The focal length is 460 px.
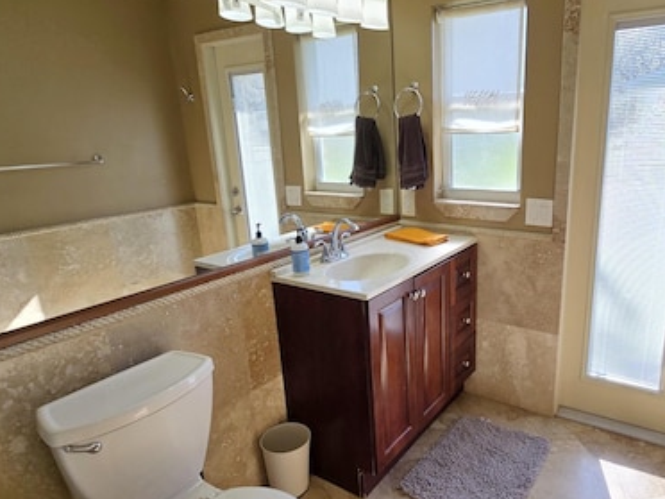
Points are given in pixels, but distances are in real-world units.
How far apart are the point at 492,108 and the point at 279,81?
38.1 inches

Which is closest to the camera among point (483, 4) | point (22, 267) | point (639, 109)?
point (22, 267)

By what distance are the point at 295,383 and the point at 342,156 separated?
107cm

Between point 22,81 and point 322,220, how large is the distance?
1.20m

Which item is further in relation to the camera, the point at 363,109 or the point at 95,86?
the point at 363,109

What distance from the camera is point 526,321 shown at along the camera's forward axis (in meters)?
2.14

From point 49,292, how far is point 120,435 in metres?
0.42

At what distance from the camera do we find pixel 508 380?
2.27 metres

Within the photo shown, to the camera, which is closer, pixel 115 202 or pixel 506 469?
pixel 115 202

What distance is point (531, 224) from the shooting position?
2030 millimetres

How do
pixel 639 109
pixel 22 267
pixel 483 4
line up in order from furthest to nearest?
pixel 483 4, pixel 639 109, pixel 22 267

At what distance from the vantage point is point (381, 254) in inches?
82.3

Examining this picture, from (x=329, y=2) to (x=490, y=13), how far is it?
0.77 metres

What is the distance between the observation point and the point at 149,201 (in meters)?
1.52

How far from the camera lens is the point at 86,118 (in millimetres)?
1379

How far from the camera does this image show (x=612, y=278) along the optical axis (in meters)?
1.91

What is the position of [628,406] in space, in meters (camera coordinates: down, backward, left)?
(0.77, -1.99, -1.44)

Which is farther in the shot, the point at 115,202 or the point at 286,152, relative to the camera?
the point at 286,152

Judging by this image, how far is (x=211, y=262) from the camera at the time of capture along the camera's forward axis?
167cm

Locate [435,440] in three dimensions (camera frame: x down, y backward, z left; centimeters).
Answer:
(92, -212, -51)

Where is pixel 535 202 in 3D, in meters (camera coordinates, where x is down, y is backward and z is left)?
(-0.22, -2.00, -0.95)

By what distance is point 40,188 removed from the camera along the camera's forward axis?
131 centimetres

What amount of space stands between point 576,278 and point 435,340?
0.74m
